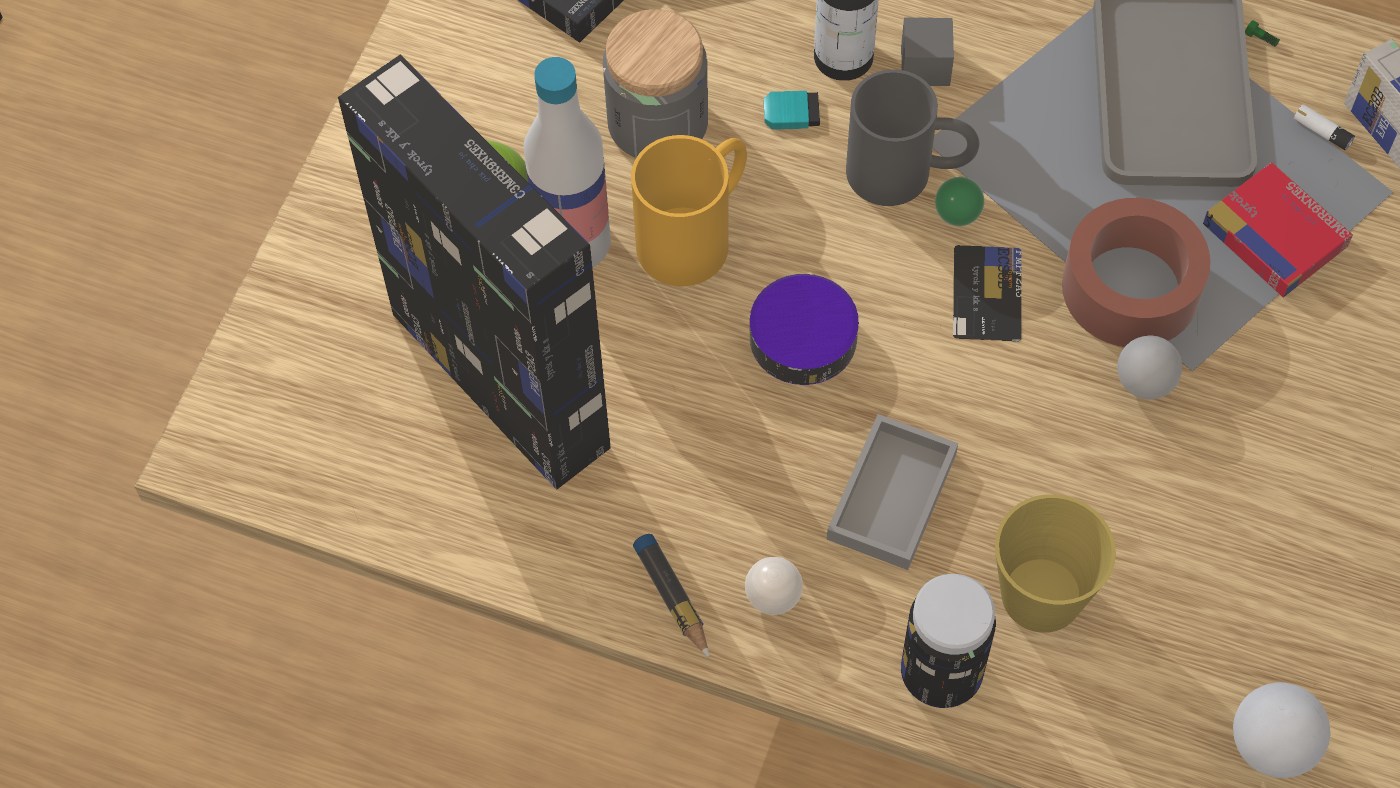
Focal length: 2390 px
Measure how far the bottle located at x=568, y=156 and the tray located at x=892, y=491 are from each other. 0.35 m
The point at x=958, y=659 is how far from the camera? 1.66 m
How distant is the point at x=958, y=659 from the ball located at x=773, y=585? 0.16 m
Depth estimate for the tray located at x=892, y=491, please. 1.83 m
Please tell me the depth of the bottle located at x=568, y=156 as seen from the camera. 1.79 m
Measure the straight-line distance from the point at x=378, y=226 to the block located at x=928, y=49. 0.50 m
